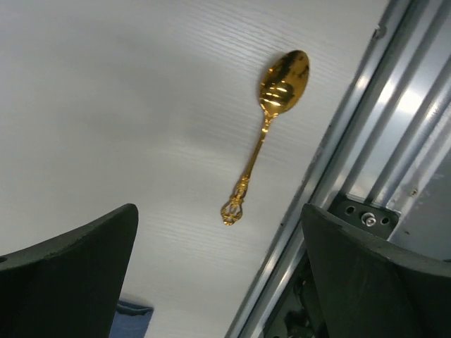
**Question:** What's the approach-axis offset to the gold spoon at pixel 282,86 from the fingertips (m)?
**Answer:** About 0.097 meters.

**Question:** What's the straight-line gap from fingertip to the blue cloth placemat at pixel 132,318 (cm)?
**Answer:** About 23.2 centimeters.

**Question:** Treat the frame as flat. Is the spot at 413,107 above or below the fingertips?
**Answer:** Above.

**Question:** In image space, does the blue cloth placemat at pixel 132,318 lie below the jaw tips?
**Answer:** Yes.

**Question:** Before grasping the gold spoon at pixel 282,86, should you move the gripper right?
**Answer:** Yes.

